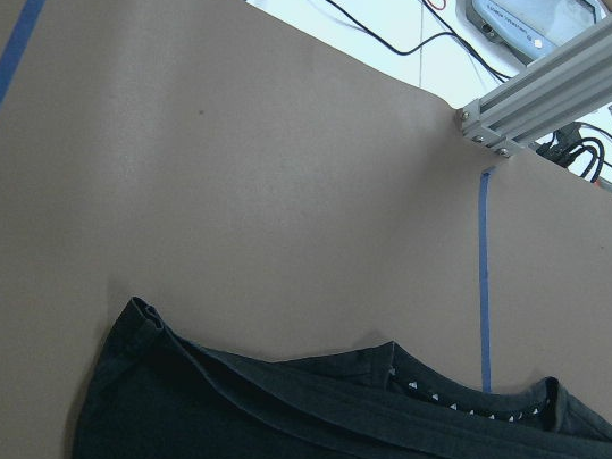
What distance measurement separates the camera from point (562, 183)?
579 mm

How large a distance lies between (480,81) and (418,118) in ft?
1.033

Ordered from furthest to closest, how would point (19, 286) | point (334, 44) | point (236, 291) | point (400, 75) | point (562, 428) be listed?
point (400, 75) → point (334, 44) → point (562, 428) → point (236, 291) → point (19, 286)

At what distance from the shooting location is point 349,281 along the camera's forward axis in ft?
1.299

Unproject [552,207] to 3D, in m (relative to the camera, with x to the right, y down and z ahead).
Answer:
(0.258, -0.023, 0.556)

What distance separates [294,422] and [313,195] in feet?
0.536

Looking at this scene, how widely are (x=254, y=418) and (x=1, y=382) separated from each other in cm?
14.2

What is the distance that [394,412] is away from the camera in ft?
1.231

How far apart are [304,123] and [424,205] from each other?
0.128m

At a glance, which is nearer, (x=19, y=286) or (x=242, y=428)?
(x=19, y=286)

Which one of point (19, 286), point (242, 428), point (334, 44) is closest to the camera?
point (19, 286)

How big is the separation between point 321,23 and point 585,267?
0.399 meters

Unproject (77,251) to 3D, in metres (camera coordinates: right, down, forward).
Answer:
(-0.132, 0.013, 0.305)

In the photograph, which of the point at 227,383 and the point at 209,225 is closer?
the point at 227,383

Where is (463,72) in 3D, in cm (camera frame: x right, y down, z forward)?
(21.9, -21.8, 73.5)

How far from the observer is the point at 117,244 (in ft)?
1.043

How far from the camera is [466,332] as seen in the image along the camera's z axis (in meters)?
0.441

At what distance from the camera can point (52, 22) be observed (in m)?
0.339

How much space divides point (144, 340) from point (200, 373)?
38 mm

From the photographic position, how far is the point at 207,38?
397 millimetres

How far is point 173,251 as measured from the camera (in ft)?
1.097

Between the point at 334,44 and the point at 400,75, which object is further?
the point at 400,75

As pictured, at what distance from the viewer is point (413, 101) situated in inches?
19.41
